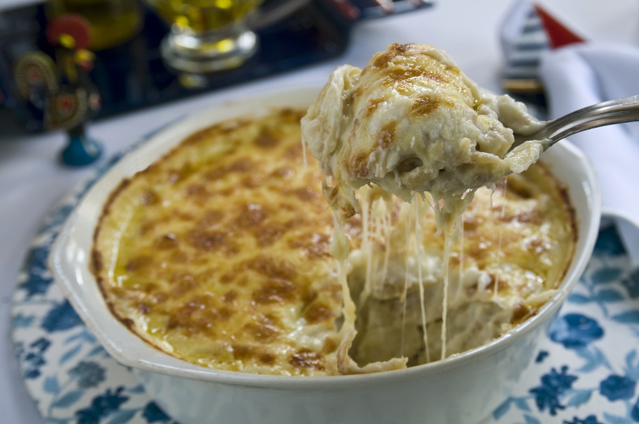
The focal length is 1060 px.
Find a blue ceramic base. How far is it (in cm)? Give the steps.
Location: (81, 151)
Edge pixels: (60, 157), (101, 146)
Span in the image = √((101 - 60)² + (157 - 146)²) = 42 px
Real span ≈ 2.6 cm
Depth = focal length · real span / span in the image = 1060 · 2.6 / 42 = 65.6 cm
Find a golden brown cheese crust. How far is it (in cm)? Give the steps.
Location: (272, 255)
Edge pixels: (92, 255), (571, 240)
Span in the image = √((571 - 92)² + (255 - 240)²) = 479 px
Real span ≈ 23.7 cm
Depth = focal length · real span / span in the image = 1060 · 23.7 / 479 = 52.4 cm
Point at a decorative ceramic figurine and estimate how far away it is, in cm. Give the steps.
Location: (63, 86)
Edge pixels: (53, 20), (75, 165)
Span in the image = √((75 - 53)² + (165 - 20)²) = 147 px
Real span ≈ 8.8 cm
Depth = focal length · real span / span in the image = 1060 · 8.8 / 147 = 63.5 cm
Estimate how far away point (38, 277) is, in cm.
56.7
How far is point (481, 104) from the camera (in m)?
0.46
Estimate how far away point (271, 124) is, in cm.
59.9
